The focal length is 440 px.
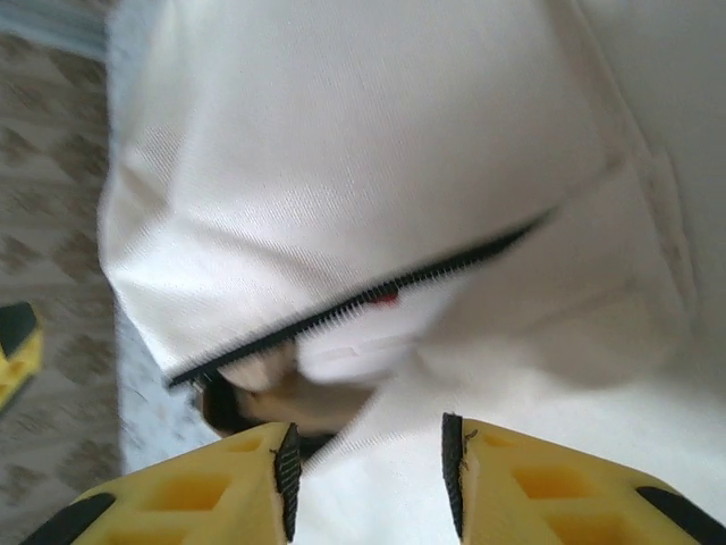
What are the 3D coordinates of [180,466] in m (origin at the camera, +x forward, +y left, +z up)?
(0.071, 0.030, -0.031)

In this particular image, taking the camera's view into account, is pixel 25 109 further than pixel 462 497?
Yes

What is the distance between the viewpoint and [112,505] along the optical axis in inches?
2.39

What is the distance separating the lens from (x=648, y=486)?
6.3 centimetres

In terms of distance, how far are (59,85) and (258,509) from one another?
2.452 ft

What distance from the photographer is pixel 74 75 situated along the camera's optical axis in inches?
24.65

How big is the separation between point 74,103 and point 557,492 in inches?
29.92

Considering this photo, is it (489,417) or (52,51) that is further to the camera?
(52,51)

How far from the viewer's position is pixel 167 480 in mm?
68

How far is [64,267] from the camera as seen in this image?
59.3 centimetres

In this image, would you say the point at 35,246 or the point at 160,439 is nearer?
the point at 160,439

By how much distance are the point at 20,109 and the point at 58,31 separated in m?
0.121

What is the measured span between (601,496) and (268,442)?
2.11 inches

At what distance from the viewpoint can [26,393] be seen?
0.550 m

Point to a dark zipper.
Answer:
[374, 295]

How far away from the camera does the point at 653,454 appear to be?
0.113 metres

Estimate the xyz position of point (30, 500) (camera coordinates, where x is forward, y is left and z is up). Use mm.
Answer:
(543, 416, -282)

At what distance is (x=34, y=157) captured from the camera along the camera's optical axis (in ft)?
1.909
